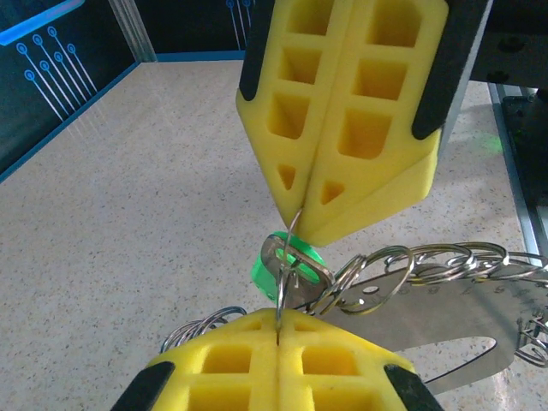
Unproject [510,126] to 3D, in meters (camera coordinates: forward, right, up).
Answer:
(0.418, 0.300, 0.100)

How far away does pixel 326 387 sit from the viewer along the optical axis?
0.06m

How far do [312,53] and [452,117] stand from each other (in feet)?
0.11

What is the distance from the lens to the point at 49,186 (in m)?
0.49

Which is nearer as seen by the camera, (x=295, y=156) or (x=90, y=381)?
(x=295, y=156)

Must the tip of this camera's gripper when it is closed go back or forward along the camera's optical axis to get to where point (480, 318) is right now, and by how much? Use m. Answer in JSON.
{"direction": "forward", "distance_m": 0.018}

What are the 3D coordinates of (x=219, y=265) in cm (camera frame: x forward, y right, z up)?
(34.8, -5.7, -6.3)

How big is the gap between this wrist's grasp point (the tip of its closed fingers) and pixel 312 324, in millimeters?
16

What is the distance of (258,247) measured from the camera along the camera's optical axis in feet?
1.17

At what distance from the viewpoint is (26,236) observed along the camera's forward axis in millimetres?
424

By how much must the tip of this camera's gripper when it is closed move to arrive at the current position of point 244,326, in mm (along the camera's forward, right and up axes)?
(-14, -8, 5)

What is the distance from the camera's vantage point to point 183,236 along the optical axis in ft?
1.26

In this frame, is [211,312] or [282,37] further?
[211,312]

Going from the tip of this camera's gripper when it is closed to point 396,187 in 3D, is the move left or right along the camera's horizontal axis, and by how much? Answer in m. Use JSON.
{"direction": "right", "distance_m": 0.026}

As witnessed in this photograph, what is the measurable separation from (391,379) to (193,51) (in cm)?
85.1

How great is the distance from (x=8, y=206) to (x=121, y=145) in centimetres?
17.9

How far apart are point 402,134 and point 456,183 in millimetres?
355

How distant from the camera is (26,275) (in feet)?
1.25

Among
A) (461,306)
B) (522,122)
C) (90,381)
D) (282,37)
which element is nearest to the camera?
(282,37)

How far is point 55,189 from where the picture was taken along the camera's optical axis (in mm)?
485

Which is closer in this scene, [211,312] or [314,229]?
[314,229]

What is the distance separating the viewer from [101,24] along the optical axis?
712mm

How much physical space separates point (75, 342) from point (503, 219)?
43.5 cm

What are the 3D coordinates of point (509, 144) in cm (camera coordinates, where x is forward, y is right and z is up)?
(40.4, 28.8, 7.5)

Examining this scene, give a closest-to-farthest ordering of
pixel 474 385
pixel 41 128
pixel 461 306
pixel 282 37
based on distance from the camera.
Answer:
pixel 282 37
pixel 461 306
pixel 474 385
pixel 41 128

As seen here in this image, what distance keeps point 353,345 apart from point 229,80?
0.64 metres

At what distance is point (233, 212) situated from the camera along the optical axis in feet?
1.30
